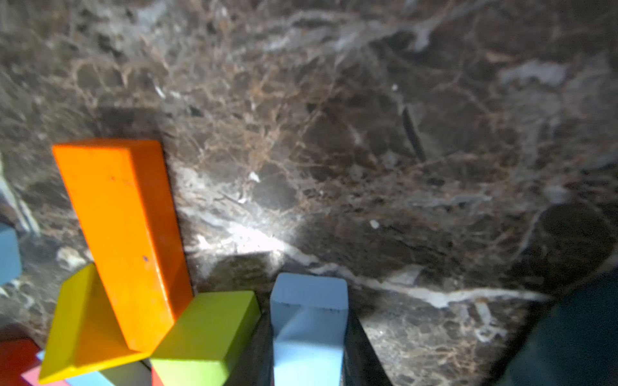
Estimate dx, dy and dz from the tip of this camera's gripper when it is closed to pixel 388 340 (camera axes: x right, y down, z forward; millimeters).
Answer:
(36, 9, 2)

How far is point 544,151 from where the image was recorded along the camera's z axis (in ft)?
0.207

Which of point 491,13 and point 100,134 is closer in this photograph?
point 491,13

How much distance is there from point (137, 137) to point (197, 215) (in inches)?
1.33

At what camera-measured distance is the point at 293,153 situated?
0.073m

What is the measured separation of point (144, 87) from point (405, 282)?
0.376 feet

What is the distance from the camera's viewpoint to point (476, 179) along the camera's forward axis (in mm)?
68

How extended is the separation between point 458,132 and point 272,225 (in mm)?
68

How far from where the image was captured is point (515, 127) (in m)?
0.062

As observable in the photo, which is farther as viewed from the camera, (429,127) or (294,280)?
(294,280)

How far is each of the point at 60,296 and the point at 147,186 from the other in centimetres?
8.8

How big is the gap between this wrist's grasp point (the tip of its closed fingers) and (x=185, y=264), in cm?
5.9

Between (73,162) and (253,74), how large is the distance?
64 mm

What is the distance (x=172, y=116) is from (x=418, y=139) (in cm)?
8.2

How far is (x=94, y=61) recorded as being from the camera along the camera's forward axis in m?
0.071

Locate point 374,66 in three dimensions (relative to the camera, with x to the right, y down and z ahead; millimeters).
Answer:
(19, -35, 61)

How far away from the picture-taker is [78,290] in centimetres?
10.2

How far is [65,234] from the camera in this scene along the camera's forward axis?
0.333 feet

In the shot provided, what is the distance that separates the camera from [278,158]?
75mm

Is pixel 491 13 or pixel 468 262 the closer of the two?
pixel 491 13

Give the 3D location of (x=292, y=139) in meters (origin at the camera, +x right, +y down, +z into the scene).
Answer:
(-0.005, -0.018, 0.072)

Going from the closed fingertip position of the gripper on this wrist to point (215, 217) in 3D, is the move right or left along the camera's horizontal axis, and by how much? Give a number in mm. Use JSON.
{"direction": "left", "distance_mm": 37}

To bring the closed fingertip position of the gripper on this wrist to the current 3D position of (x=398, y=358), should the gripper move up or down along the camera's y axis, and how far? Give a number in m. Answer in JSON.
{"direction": "down", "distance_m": 0.019}

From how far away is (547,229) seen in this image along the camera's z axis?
0.071 metres

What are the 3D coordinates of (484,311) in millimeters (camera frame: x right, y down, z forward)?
(70, 42, 85)
